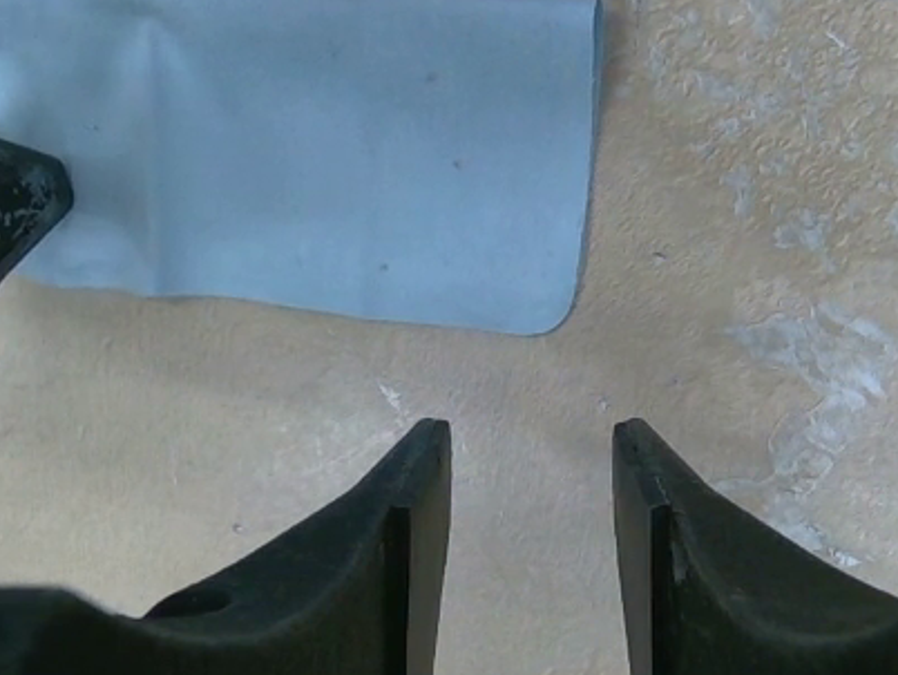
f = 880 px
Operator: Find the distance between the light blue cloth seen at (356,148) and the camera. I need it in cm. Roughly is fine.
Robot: 17cm
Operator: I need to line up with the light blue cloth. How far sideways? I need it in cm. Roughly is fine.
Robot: left 3cm
